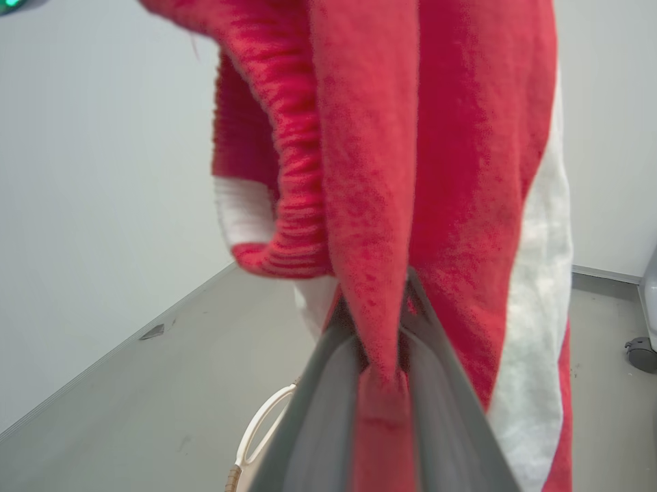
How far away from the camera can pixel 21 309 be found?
0.574m

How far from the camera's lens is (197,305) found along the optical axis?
36.20 inches

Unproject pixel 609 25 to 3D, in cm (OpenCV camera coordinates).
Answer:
(45.2, -36.0, 47.3)

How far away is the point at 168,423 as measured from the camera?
0.647 metres

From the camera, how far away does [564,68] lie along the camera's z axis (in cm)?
53.3

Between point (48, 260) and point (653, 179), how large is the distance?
41.67 inches

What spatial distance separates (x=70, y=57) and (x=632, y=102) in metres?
0.920

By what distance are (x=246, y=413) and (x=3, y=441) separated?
18.00 inches

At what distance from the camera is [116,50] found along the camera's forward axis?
1.950 ft

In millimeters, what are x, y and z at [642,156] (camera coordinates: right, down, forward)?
(566, -162, 528)

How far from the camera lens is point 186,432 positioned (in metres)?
0.624

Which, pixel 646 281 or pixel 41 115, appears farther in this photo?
pixel 646 281

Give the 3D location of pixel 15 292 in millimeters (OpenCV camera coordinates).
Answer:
(-485, 73, 563)

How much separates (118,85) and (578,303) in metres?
1.008

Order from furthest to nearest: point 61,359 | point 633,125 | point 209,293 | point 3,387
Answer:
point 209,293 → point 61,359 → point 3,387 → point 633,125

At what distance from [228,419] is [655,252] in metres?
0.881

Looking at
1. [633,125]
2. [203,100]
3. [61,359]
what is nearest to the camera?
[633,125]

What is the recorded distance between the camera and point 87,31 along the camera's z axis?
55.6cm

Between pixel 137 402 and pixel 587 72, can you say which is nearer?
pixel 587 72

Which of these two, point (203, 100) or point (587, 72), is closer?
point (587, 72)

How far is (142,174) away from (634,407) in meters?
0.967

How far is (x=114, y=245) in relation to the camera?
2.179ft

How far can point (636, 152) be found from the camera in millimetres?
530
